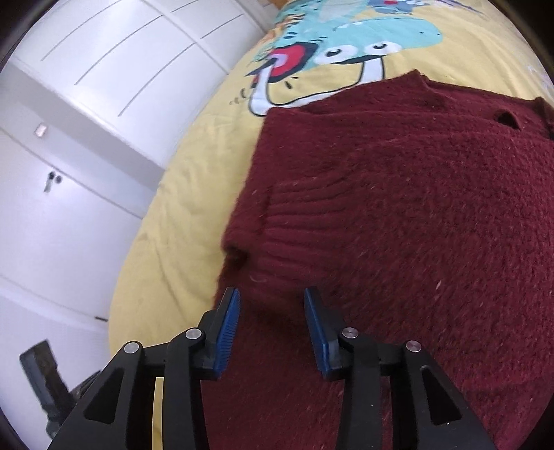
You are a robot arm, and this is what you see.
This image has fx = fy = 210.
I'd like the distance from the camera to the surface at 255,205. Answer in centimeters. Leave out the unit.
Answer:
17.2
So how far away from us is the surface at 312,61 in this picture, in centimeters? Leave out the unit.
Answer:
29.4
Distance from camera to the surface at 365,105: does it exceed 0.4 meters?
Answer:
no
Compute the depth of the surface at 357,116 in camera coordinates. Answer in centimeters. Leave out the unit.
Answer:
15.5
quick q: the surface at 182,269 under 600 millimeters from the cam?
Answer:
yes
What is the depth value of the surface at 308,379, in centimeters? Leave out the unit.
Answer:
10.9
